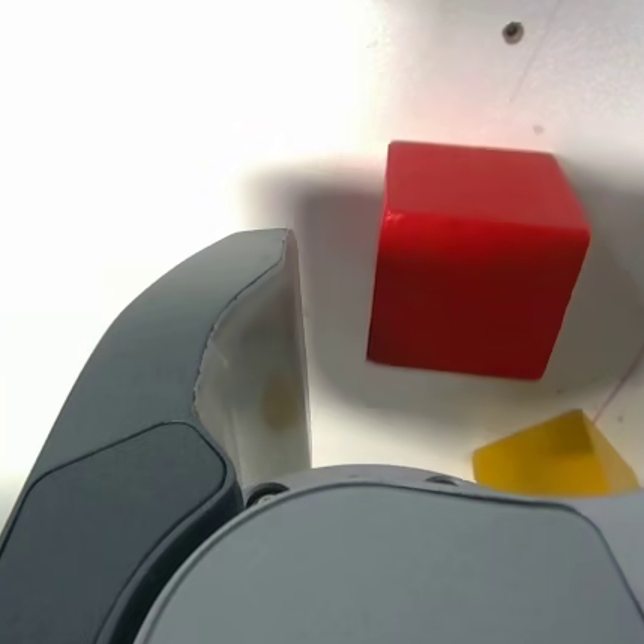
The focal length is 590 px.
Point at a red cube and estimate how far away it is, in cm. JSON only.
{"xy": [475, 258], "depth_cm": 11.1}
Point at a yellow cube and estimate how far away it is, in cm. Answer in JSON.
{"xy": [553, 454], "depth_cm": 17.9}
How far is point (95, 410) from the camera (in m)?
0.078
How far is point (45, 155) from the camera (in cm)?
16.5
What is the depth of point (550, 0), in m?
0.123
